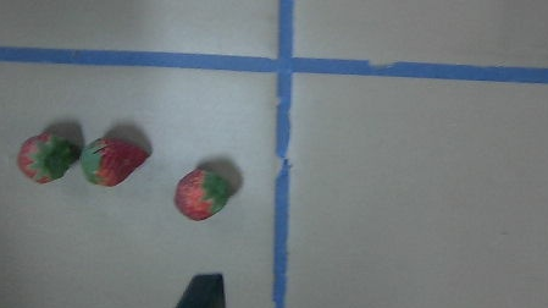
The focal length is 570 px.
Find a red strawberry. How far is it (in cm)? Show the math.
Pixel: (109, 160)
Endpoints: (94, 141), (127, 176)
Apparent size = sqrt((127 - 94)**2 + (176 - 141)**2) = 48 px
Physical size ~ 3.0 cm
Distance = focal length * physical size / apparent size = 570 * 3.0 / 48 = 35.6 cm
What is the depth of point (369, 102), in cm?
36.3
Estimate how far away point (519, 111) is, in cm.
35.9
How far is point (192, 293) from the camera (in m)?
0.13
